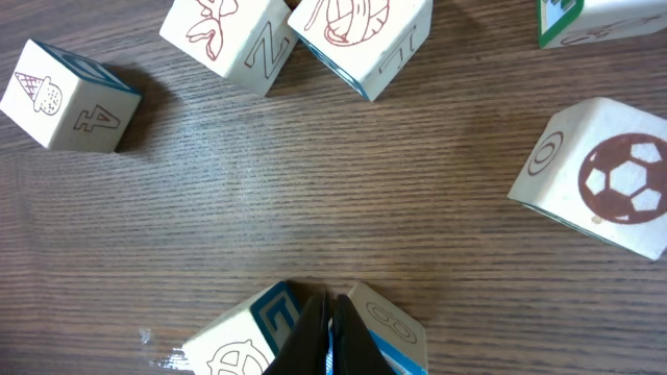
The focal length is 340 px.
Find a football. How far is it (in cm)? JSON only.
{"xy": [603, 178], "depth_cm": 8.0}
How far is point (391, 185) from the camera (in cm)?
12.1
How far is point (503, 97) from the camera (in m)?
0.111
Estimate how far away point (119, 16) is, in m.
0.146
